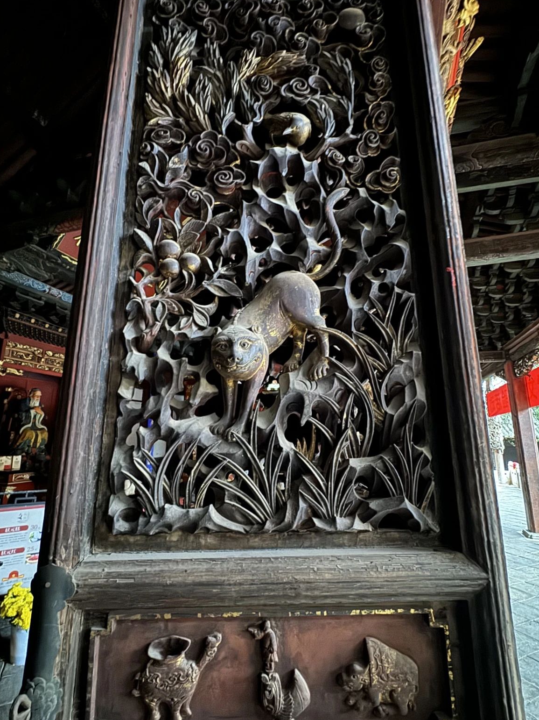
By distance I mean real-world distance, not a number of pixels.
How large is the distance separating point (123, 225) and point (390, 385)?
0.74 meters

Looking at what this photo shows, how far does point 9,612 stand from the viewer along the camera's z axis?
284 cm

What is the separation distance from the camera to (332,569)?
73 centimetres

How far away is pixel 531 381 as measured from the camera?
649cm

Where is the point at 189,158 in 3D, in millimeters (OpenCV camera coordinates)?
(-210, -525, 1051)

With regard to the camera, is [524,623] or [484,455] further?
[524,623]

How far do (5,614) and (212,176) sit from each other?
3333 millimetres

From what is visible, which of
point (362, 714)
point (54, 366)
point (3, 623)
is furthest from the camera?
point (54, 366)

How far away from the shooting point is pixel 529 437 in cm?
654

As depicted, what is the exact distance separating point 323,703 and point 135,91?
1447 millimetres

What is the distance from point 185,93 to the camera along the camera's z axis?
3.49ft

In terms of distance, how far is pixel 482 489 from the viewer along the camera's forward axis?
79 centimetres

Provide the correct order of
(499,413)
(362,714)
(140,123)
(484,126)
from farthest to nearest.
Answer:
(499,413) > (484,126) > (140,123) > (362,714)

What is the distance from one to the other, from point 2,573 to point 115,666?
3.61 m

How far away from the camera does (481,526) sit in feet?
2.53

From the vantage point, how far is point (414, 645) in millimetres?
748

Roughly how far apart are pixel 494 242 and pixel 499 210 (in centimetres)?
27

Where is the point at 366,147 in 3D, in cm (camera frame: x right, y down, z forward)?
(25, -54, 104)

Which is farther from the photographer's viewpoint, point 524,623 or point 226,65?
point 524,623

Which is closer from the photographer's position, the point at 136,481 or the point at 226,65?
the point at 136,481

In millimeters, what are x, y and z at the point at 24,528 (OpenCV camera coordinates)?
(-2236, 1533, 3712)

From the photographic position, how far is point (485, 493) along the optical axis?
787mm

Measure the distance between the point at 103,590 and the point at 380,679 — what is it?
20.0 inches
